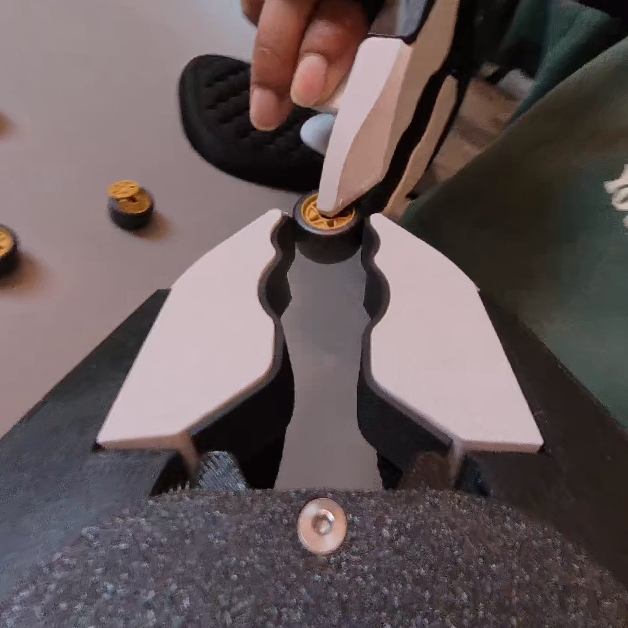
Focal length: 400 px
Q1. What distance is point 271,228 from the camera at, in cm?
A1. 11.2 centimeters

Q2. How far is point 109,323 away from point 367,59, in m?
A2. 0.178 meters

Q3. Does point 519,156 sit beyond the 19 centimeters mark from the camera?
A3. Yes

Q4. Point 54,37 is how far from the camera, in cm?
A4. 25.9 centimeters

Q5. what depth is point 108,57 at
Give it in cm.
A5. 27.6 centimeters

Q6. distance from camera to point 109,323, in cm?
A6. 21.4 centimeters

